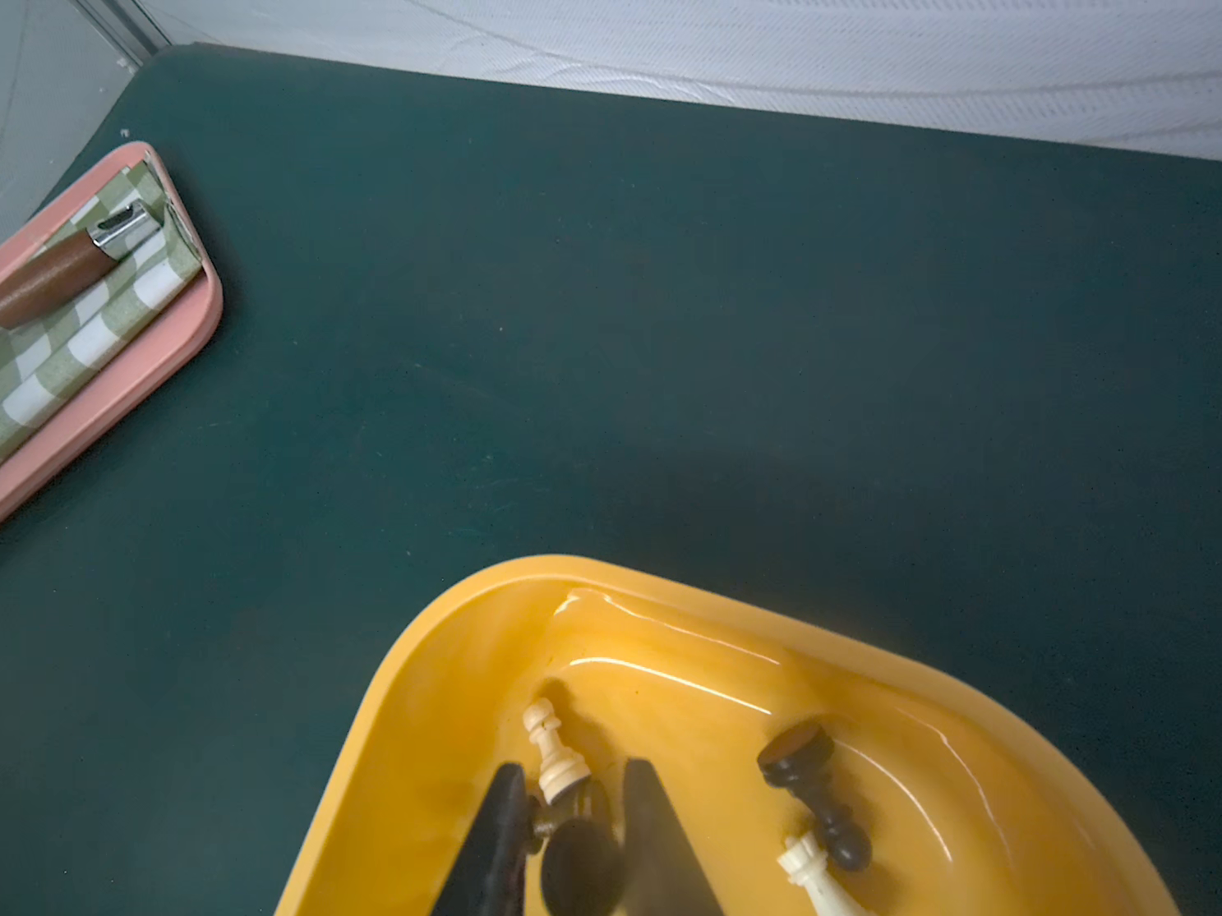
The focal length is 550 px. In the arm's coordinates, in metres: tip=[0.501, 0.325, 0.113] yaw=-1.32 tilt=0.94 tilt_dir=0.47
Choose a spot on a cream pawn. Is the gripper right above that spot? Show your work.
Cream pawn: pixel (556, 751)
Spot straight below the gripper: (556, 800)
Error right in the image ≈ -0.022 m
Error up in the image ≈ 0.010 m
Image right, in the arm's axes = (cos(yaw), sin(yaw)) = (cos(-1.32), sin(-1.32)) = (0.248, -0.969)
Image up, in the arm's axes = (-sin(yaw), cos(yaw)) = (0.969, 0.248)
Move = error right * image right + error up * image up = -0.022 * (0.248, -0.969) + 0.010 * (0.969, 0.248) = (0.004, 0.024) m
New position = tip + move = (0.501, 0.325) + (0.004, 0.024) = (0.505, 0.349) m
Length of the move = sqrt(0.004^2 + 0.024^2) = 0.024 m
Lined up (within 0.02 m)? 0.024 >= 0.02, so no
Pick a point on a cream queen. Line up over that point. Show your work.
Cream queen: pixel (837, 914)
Spot straight below the gripper: (556, 800)
Error right in the image ≈ 0.051 m
Error up in the image ≈ -0.026 m
Image right, in the arm's axes = (cos(yaw), sin(yaw)) = (cos(-1.32), sin(-1.32)) = (0.248, -0.969)
Image up, in the arm's axes = (-sin(yaw), cos(yaw)) = (0.969, 0.248)
Move = error right * image right + error up * image up = 0.051 * (0.248, -0.969) + (-0.026) * (0.969, 0.248) = (-0.013, -0.056) m
New position = tip + move = (0.501, 0.325) + (-0.013, -0.056) = (0.488, 0.269) m
Length of the move = sqrt((-0.013)^2 + (-0.056)^2) = 0.057 m
Already lined up (within 0.02 m)? 0.057 >= 0.02, so no
